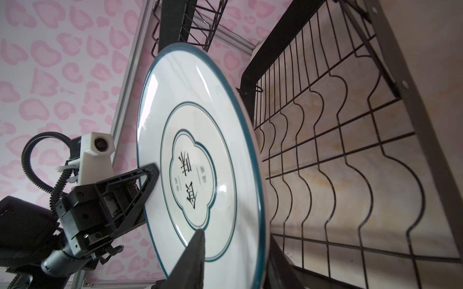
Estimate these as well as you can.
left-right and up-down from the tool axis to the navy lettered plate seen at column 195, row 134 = left: 0.028 metres, up: 0.038 metres
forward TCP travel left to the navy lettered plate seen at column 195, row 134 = 0.055 metres
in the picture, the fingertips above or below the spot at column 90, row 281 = above
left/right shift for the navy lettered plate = left: 0.028 metres
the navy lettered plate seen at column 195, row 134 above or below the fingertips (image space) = above
